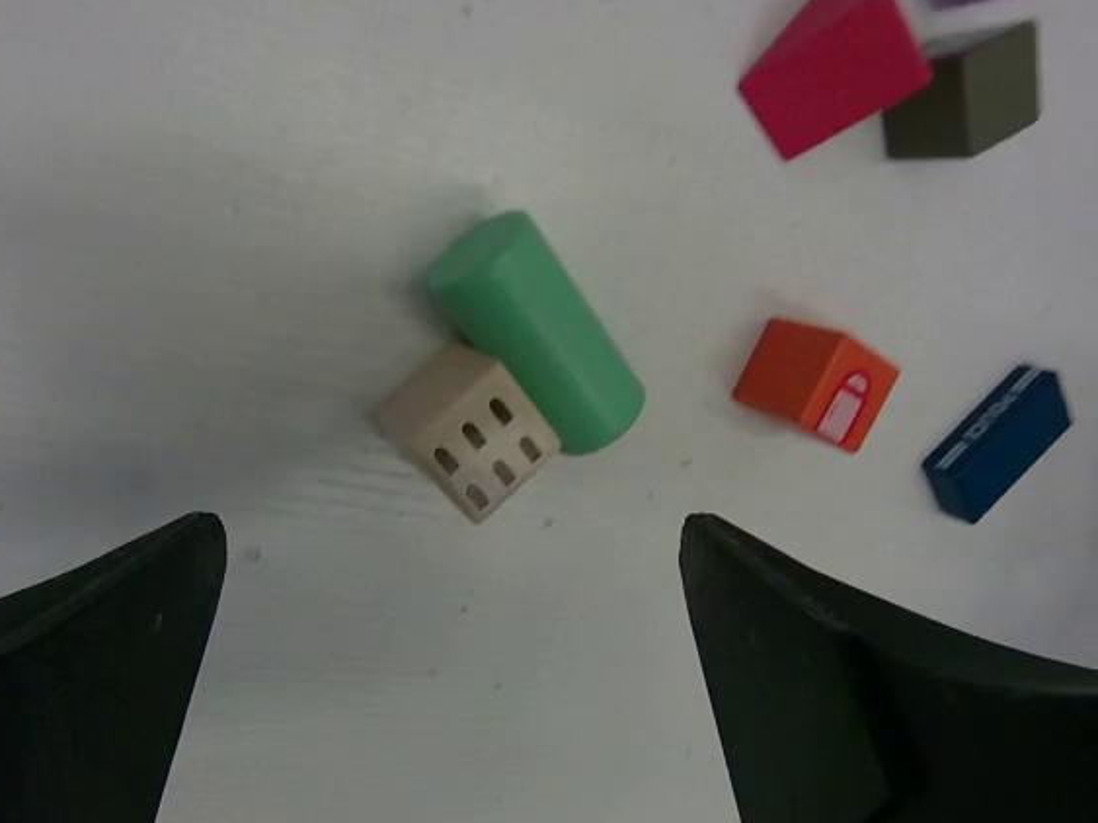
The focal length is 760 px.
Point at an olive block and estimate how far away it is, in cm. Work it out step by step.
Position in the image: (978, 102)
Edges: (956, 36), (967, 156)
Apparent span = √((967 − 956)² + (156 − 36)²) = 121 px
True span ≈ 3.4 cm
Distance = focal length × true span ÷ apparent span = 760 × 3.4 ÷ 121 = 21.4 cm
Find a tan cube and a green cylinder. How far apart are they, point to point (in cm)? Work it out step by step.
Tan cube: at (463, 418), depth ≈ 17.4 cm
Green cylinder: at (502, 285), depth ≈ 17.1 cm
Difference across the image ≈ 3.1 cm
Depth difference = 17.4 − 17.1 = 0.3 cm
Total distance = √(difference across the image² + depth difference²) = √(3.1² + 0.3²) = 3.1 cm
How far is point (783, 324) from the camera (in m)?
0.23
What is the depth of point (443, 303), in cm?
17.9
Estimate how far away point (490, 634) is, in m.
0.23
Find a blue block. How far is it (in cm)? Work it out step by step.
Position in the image: (1022, 418)
Edges: (938, 503), (1058, 383)
Apparent span = √((1058 − 938)² + (503 − 383)²) = 170 px
True span ≈ 6.3 cm
Distance = focal length × true span ÷ apparent span = 760 × 6.3 ÷ 170 = 28.2 cm
